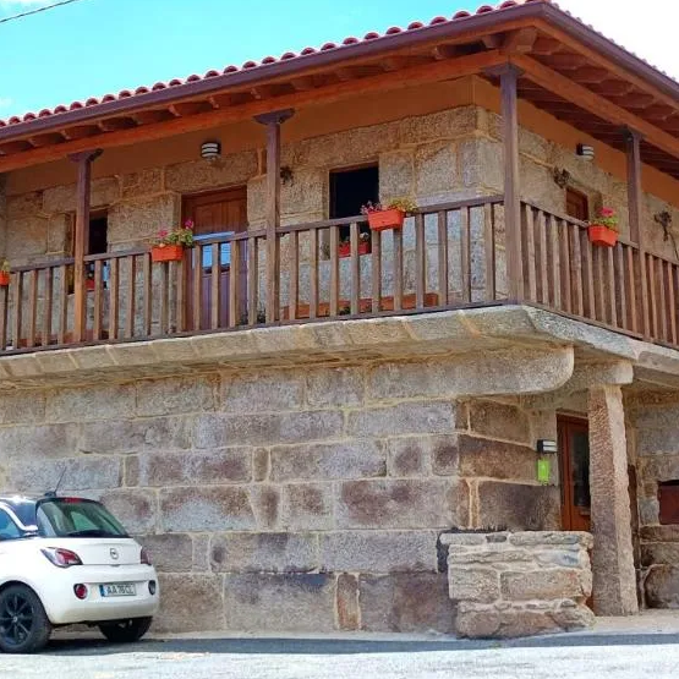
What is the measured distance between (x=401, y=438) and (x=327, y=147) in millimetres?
3174

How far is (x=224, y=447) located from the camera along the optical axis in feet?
38.0

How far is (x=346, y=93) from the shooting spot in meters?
10.8

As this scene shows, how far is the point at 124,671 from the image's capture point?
8.18m

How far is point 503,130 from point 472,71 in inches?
22.5

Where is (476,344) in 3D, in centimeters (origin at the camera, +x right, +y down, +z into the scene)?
(112, 4, 1034)

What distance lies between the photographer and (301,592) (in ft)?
35.9

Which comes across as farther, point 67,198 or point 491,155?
point 67,198

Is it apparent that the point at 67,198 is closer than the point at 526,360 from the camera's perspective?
No

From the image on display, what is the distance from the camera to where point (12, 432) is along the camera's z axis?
1286 centimetres

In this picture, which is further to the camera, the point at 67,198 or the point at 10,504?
the point at 67,198

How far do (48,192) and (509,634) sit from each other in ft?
24.3

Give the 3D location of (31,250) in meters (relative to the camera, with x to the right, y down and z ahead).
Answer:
(-3.45, -1.00, 14.14)

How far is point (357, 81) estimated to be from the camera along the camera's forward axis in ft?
35.3

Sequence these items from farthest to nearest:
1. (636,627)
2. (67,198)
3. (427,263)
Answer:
(67,198), (427,263), (636,627)

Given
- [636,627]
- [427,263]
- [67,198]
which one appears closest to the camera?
[636,627]

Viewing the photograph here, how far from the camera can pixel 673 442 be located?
42.5 ft

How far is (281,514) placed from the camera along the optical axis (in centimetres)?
1122

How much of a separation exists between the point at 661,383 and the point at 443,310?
3342 mm

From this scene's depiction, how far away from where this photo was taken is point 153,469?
39.1ft

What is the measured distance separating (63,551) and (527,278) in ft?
14.1

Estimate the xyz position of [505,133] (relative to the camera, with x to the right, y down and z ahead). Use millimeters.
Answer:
(1339, -1654, 10165)

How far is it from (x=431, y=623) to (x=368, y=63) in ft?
15.2
